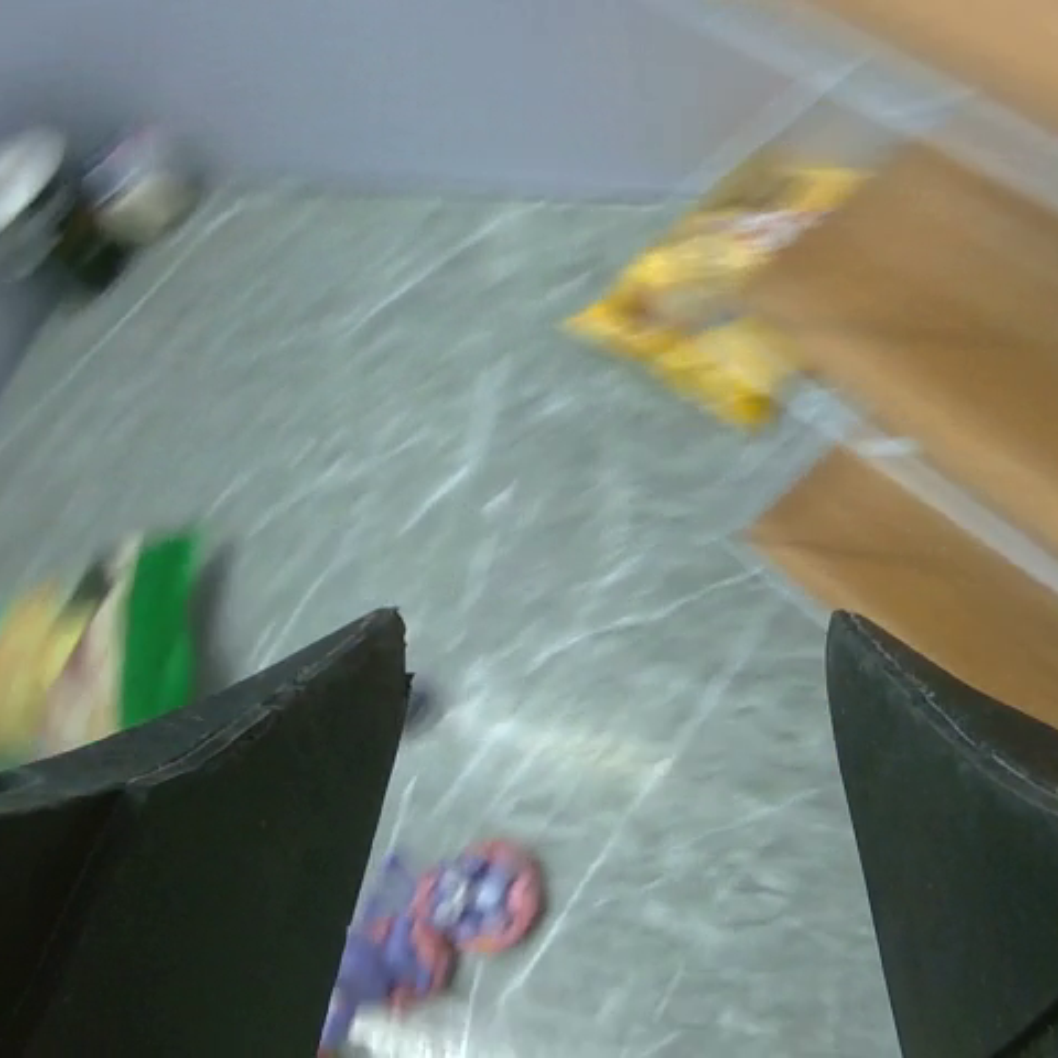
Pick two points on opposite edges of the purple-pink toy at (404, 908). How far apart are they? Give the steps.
Real span ≈ 8.3 cm
Endpoints: (382, 866), (447, 986)
Apparent span = √((447 - 382)² + (986 - 866)²) = 136 px
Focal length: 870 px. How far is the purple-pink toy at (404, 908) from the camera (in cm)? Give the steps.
Distance = focal length · real span / apparent span = 870 · 8.3 / 136 = 53.1 cm
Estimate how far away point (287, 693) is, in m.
0.102
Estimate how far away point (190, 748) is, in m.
0.085
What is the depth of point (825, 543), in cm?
57.0
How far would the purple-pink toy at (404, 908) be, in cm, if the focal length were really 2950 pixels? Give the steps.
Distance = focal length · real span / apparent span = 2950 · 8.3 / 136 = 180.0 cm
